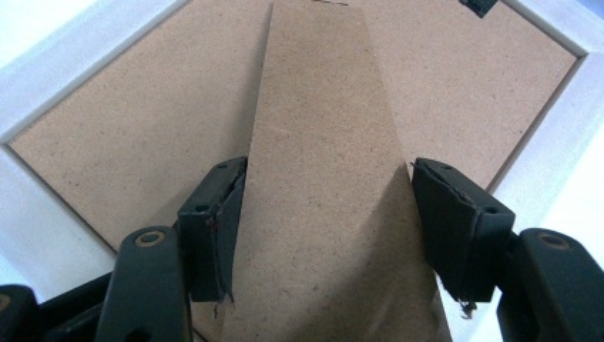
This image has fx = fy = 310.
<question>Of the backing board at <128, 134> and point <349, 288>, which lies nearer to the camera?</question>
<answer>point <349, 288></answer>
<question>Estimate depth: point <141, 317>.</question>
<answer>~1.9 inches</answer>
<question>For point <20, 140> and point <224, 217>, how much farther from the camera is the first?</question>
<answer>~1.8 inches</answer>
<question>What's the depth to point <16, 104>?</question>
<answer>~4.6 inches</answer>
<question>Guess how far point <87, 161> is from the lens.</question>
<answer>~4.7 inches</answer>
